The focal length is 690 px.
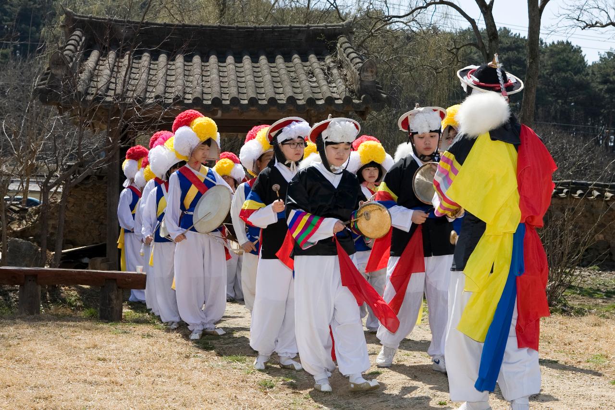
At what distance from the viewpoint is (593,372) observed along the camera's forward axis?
5.54 m

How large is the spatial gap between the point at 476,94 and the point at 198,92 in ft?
19.3

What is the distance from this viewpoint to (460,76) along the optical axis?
4.42 meters

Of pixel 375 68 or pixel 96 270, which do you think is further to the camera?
pixel 375 68

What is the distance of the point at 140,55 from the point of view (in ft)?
35.0

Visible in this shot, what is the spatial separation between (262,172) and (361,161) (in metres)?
1.70

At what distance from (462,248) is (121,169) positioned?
7753 millimetres

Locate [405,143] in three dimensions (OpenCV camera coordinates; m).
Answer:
(0.85, -0.53, 5.90)

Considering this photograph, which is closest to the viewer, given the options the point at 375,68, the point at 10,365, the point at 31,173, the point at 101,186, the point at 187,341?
the point at 10,365

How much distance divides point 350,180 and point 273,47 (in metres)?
6.66

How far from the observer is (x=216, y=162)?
342 inches

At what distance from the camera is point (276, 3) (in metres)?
16.5

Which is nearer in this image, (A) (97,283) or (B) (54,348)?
(B) (54,348)

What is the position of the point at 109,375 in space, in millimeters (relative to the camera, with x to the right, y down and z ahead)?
(-1459, 1255, 5043)

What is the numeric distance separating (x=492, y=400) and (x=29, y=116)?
8961 millimetres

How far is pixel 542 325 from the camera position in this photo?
301 inches

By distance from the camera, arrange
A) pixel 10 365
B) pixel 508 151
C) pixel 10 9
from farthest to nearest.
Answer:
pixel 10 9
pixel 10 365
pixel 508 151

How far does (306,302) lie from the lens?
15.5 ft

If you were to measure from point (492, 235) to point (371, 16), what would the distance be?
38.8ft

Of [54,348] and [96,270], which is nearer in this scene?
[54,348]

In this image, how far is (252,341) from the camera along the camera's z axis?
18.2ft

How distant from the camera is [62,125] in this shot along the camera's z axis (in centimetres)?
1347

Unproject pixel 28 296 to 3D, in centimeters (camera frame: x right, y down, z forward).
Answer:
(-301, 99, 739)
